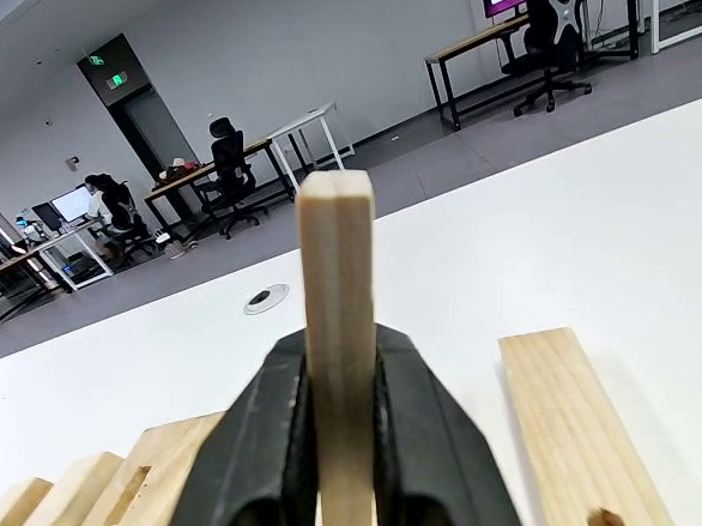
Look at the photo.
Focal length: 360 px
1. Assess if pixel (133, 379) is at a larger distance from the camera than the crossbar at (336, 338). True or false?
true
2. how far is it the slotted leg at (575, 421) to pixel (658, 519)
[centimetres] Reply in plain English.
Going straight from the slotted leg at (575, 421) to pixel (658, 519) covers 4.2 centimetres.
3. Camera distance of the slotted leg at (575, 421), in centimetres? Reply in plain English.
The camera's distance to the slotted leg at (575, 421) comes out to 14.5 centimetres.
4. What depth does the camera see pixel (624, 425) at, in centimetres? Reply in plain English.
Looking through the camera, pixel (624, 425) is about 14.7 centimetres away.
